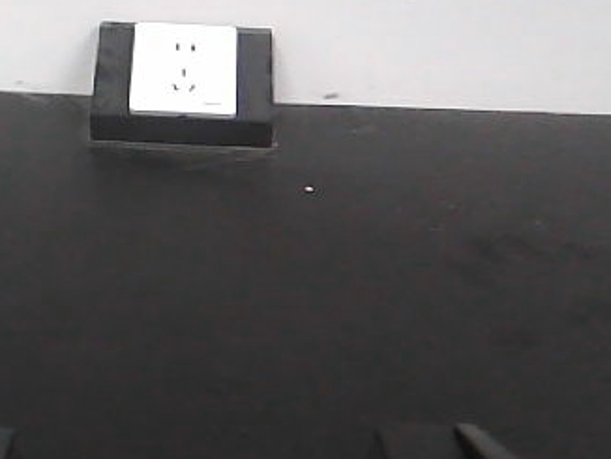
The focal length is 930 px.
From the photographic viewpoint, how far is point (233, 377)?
1.682ft

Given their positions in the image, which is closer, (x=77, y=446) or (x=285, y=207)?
(x=77, y=446)

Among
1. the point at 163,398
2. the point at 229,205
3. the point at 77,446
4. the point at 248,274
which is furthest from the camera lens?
the point at 229,205

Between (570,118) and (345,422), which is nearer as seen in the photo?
(345,422)

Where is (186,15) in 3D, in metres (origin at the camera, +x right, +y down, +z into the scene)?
(-0.101, -0.182, 0.784)

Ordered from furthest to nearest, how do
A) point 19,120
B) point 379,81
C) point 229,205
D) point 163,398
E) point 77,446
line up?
point 379,81 → point 19,120 → point 229,205 → point 163,398 → point 77,446

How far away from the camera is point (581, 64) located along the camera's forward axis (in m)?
0.84

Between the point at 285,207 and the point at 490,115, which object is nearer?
the point at 285,207

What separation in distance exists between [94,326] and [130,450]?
103mm

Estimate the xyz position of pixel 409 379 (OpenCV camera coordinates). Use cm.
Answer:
(5.7, 8.4, 52.8)

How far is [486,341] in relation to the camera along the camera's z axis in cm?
56.6

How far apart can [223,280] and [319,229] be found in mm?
95

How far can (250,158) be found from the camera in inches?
29.10

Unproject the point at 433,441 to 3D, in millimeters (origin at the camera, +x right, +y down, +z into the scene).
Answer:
(15, 25, 112)

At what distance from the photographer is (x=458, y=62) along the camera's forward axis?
831 millimetres

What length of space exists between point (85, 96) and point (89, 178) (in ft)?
0.50

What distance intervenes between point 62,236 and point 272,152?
20.4 cm

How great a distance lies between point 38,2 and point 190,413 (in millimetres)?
436

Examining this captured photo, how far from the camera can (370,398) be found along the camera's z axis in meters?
0.51

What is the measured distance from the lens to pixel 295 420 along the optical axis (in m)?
0.49

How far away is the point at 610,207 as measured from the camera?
720mm

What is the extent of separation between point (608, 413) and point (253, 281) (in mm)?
216

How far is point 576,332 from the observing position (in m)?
0.58
